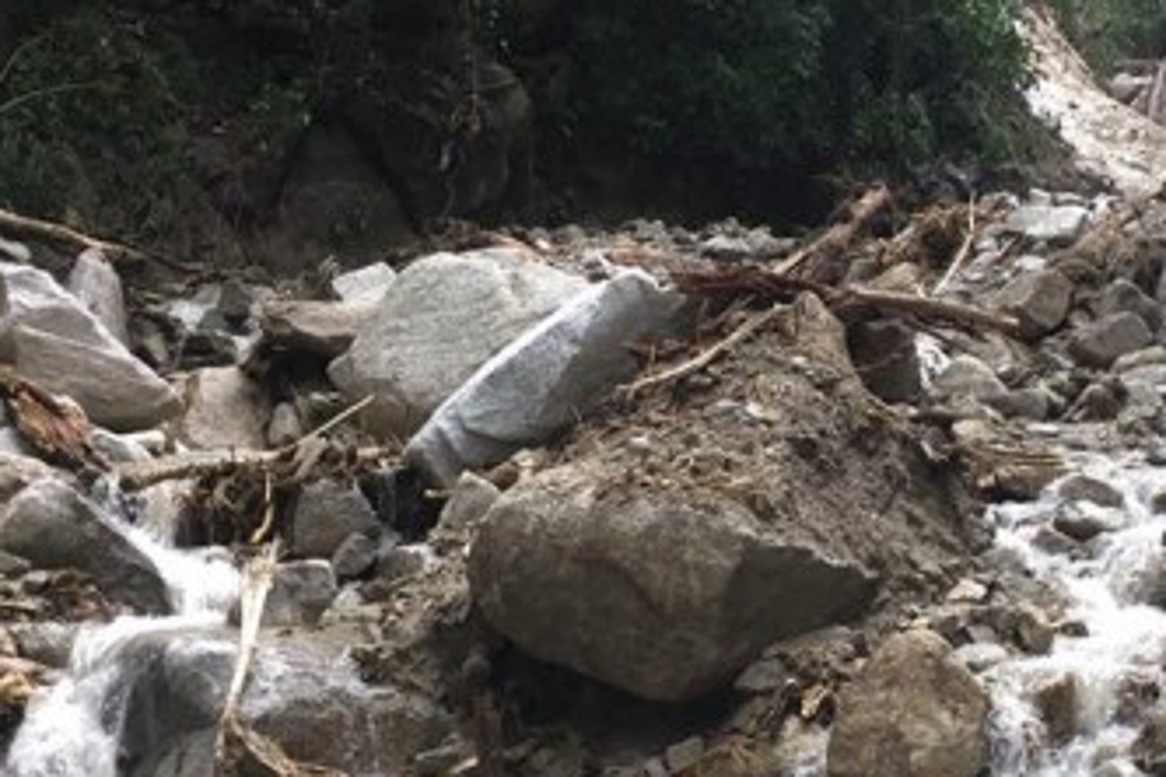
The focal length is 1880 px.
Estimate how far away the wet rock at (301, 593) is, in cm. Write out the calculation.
Endpoints: (268, 592), (339, 592)
Physical span ≈ 29.7 cm
Span in pixels = 339 − 268 = 71 px
Distance = focal length × physical span ÷ span in pixels = 1880 × 29.7 ÷ 71 = 786.4 cm
